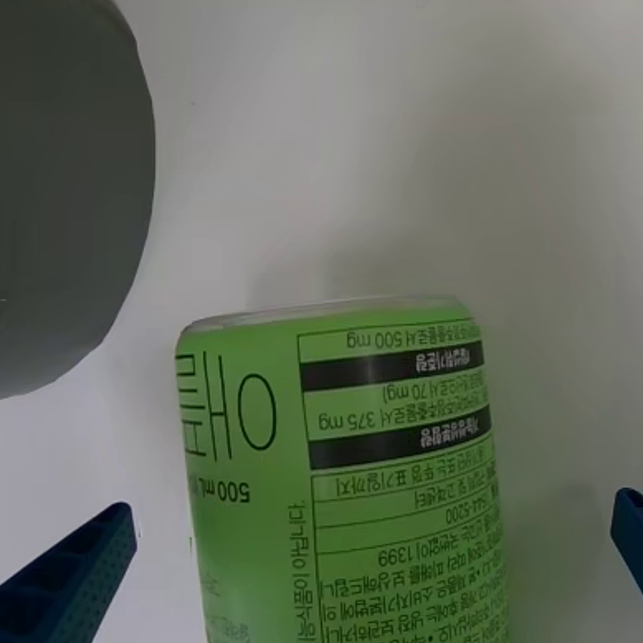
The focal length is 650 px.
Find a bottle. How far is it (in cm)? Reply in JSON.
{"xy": [367, 576], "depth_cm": 10.7}
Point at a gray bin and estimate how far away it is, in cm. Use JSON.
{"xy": [53, 195], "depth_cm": 16.7}
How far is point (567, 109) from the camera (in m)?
0.15
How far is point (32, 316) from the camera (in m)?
0.18
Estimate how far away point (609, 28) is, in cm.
14.4
